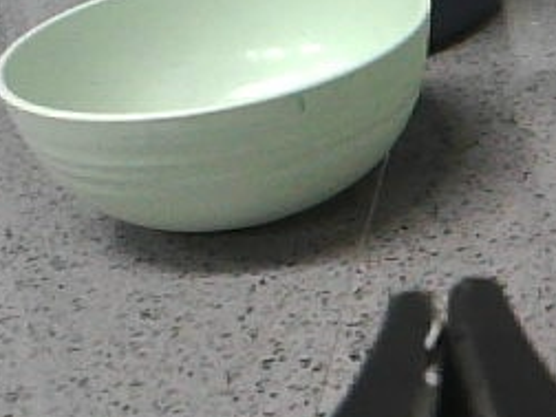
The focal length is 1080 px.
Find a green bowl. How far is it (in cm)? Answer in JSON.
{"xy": [234, 131], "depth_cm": 28.5}
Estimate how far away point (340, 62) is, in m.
0.396
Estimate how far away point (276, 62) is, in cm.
40.3
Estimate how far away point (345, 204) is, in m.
0.345
